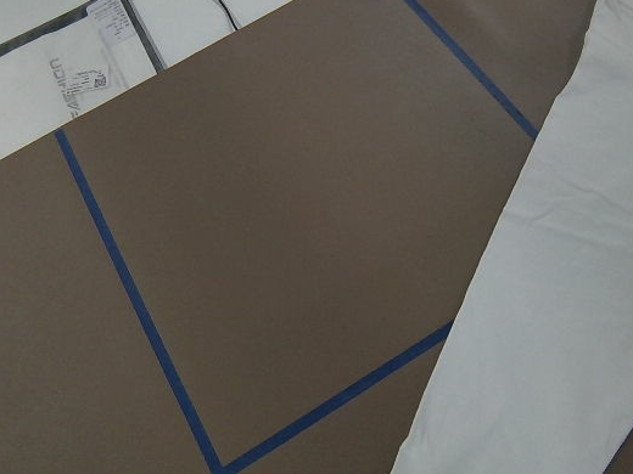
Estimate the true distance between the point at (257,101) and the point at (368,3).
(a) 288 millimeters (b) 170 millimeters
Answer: b
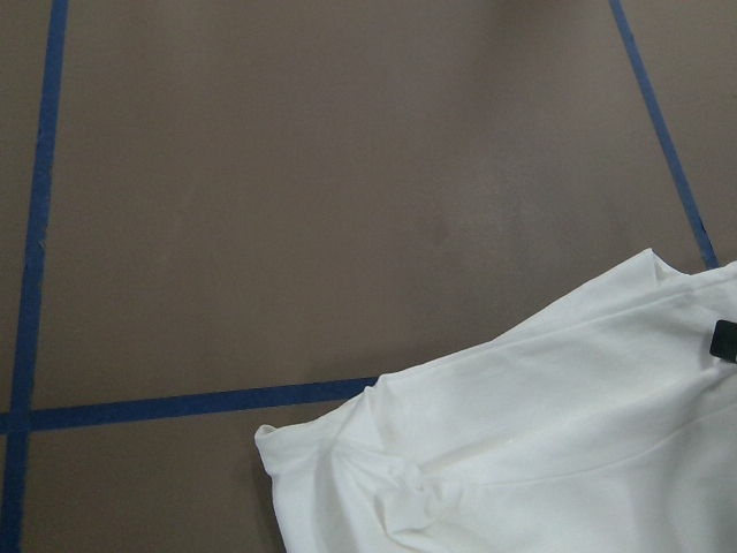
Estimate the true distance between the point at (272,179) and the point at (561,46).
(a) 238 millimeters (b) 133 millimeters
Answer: a
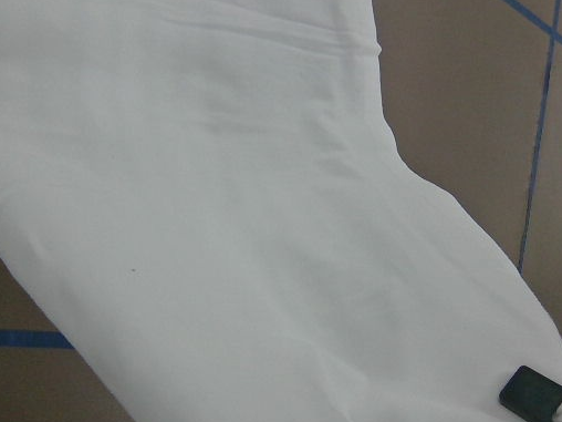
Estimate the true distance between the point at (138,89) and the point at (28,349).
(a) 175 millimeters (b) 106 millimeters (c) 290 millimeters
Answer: a
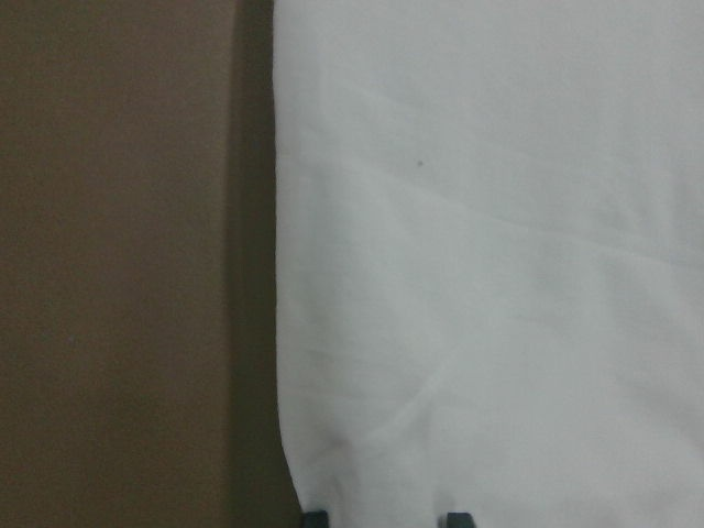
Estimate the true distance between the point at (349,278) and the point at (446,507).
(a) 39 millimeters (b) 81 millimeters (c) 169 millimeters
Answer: b
